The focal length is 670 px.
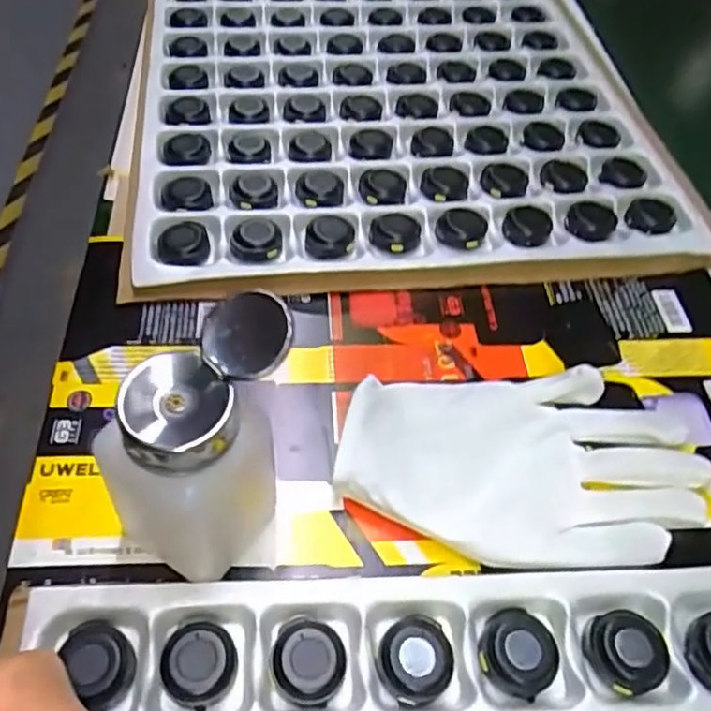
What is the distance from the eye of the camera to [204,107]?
46.9 cm

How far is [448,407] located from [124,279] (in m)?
0.196

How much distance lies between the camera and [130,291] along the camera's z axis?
37.1cm

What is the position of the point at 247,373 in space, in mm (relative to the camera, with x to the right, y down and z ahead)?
(-37, 6, 228)

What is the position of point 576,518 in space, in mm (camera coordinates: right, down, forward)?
(102, 75, 317)

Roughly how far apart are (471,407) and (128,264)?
20.9cm

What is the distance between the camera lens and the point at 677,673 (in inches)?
10.80

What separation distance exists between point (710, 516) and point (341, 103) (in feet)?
1.156

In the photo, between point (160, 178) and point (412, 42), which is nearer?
point (160, 178)

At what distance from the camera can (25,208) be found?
56.52 inches

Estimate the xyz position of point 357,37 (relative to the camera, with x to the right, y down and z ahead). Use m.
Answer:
(0.002, -0.262, 0.539)

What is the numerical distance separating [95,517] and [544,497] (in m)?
0.208

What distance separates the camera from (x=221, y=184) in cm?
42.3

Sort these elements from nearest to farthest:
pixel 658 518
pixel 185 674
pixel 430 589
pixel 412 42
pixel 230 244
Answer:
pixel 185 674, pixel 430 589, pixel 658 518, pixel 230 244, pixel 412 42

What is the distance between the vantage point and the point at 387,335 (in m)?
0.376

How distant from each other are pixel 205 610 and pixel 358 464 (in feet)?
0.292

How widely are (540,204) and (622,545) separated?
8.62 inches

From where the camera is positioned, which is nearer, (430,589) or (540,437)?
(430,589)

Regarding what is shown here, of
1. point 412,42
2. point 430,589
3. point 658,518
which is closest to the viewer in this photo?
point 430,589

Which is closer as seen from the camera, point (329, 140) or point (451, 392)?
point (451, 392)

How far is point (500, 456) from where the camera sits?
33.0cm

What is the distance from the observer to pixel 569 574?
11.46 inches

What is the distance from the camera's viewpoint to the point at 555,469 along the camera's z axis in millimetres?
331
